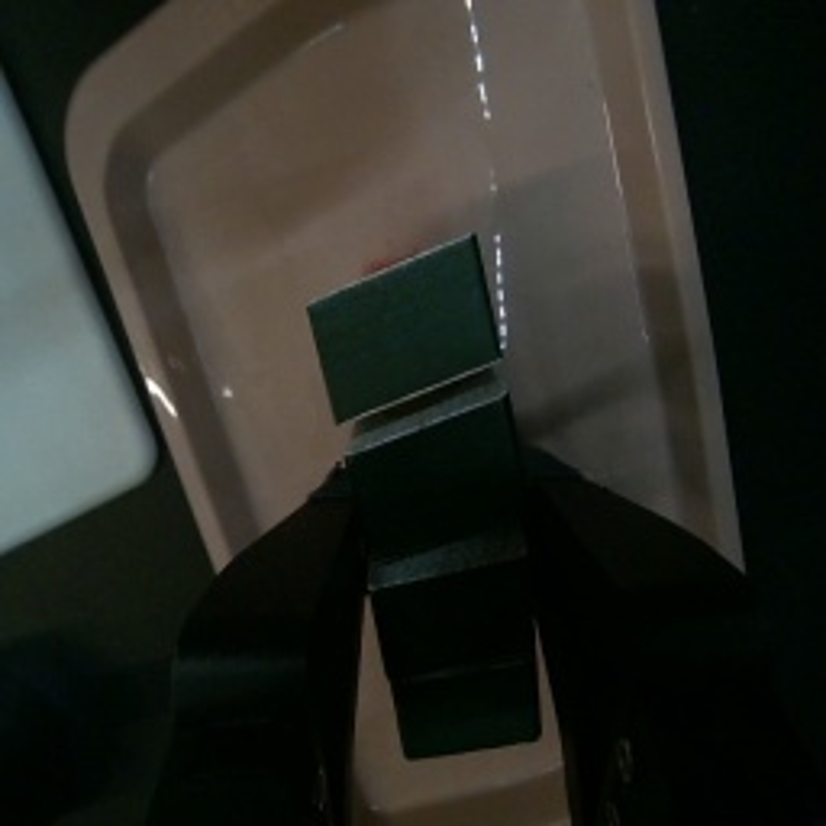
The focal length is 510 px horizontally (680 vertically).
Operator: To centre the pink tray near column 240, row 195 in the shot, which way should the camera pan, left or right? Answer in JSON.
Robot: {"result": "left"}
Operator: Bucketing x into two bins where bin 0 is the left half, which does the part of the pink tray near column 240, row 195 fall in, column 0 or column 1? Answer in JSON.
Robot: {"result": "column 0"}
